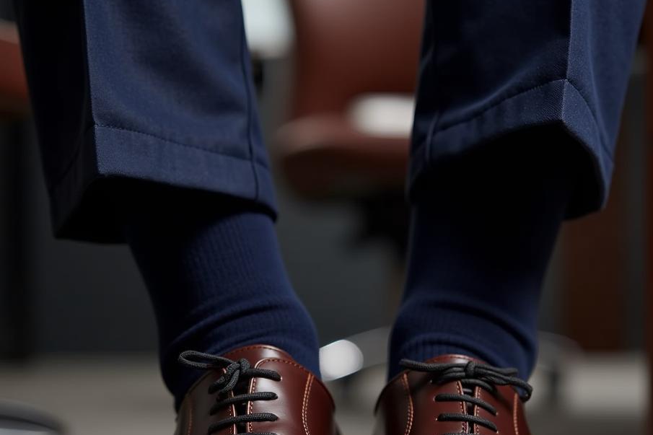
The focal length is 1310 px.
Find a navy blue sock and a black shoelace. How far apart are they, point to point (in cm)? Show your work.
Navy blue sock: at (484, 252), depth ~ 71.8 cm
Black shoelace: at (468, 397), depth ~ 66.1 cm
Offset in the image plane ~ 7.8 cm
Depth offset = 71.8 - 66.1 = 5.7 cm
Straight-line distance = sqrt(offset in the image plane**2 + depth offset**2) = sqrt(7.8**2 + 5.7**2) = 9.7 cm
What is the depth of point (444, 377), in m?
0.670
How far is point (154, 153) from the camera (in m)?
0.651
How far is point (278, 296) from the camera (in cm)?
70.8
